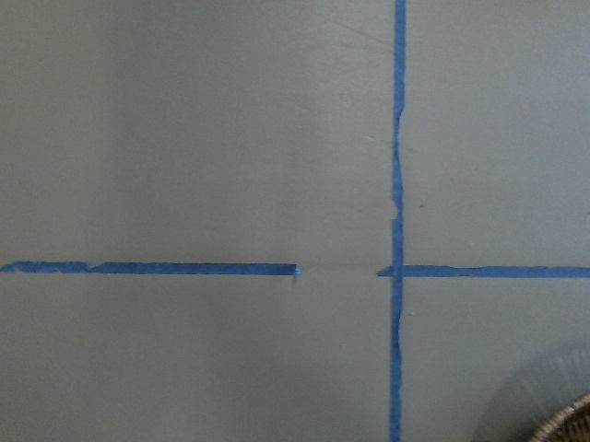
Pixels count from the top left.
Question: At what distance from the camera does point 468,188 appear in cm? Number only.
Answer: 37.9

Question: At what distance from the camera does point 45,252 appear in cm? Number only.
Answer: 37.3

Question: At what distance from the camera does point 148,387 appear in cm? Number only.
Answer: 36.6

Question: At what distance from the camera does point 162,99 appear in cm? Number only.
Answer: 38.3

